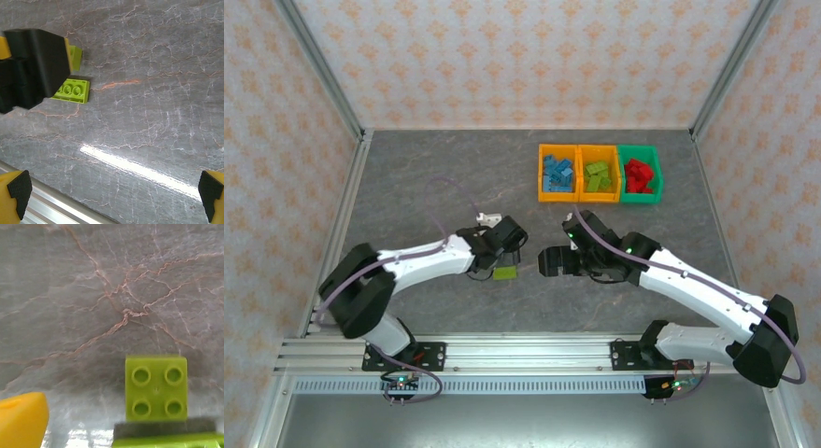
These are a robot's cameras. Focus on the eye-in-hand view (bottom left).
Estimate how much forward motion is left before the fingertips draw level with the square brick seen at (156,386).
Only counting the approach direction, the square brick seen at (156,386) is forward of the fingertip plane by 2.4 cm.

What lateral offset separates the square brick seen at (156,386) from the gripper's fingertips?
Taken left-right from the claw, the square brick seen at (156,386) is located 0.6 cm to the right.

